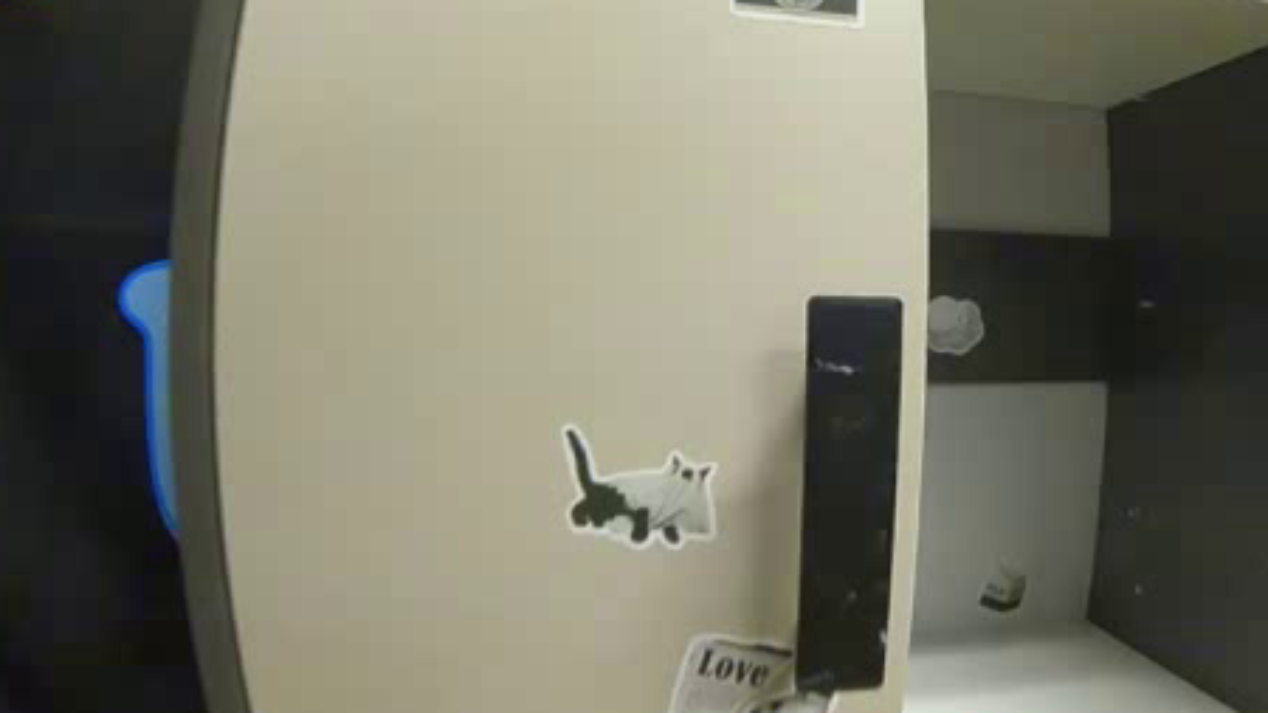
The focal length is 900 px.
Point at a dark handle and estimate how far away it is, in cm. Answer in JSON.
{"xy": [849, 322], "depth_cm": 27.7}
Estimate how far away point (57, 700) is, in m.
0.627
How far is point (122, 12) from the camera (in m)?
0.618
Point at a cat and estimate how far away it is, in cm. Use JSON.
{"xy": [649, 505], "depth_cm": 30.7}
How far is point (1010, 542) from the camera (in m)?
0.642
